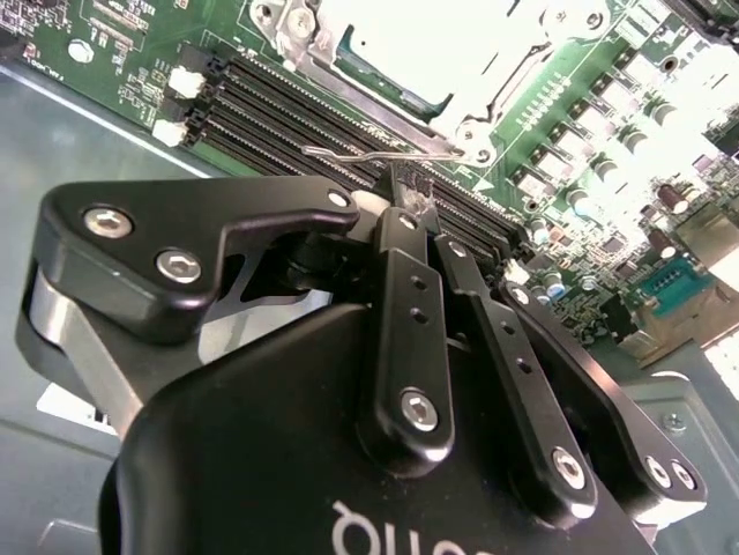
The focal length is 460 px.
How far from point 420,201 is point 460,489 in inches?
3.88

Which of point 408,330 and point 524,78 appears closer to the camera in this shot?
point 408,330

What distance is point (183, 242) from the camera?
0.08 metres

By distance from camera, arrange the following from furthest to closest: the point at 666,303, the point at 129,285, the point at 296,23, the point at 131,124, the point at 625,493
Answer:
the point at 666,303 → the point at 131,124 → the point at 296,23 → the point at 625,493 → the point at 129,285

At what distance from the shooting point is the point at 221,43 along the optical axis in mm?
161

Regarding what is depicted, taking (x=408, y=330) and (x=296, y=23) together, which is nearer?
(x=408, y=330)

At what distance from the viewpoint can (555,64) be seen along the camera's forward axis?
6.30 inches

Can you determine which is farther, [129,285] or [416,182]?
[416,182]

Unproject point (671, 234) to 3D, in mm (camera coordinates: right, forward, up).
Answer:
(134, 200, 18)

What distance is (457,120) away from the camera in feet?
0.55

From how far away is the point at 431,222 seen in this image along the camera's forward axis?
143 mm

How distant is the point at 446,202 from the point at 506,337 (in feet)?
0.34

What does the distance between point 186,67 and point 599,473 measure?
0.540 feet

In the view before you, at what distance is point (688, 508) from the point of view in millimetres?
88

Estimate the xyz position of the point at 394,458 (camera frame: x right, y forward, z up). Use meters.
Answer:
(0.004, 0.065, -0.026)

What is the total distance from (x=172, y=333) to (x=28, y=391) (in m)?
0.06

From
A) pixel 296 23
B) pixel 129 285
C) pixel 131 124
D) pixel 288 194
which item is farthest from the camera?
pixel 131 124

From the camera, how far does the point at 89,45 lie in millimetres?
165

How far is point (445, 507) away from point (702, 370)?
0.18 metres

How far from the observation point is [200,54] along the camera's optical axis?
0.486ft

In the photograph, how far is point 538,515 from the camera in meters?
0.07

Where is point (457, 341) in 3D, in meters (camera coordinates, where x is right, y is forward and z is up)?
(0.021, 0.107, -0.015)

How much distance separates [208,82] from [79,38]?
5.2 cm
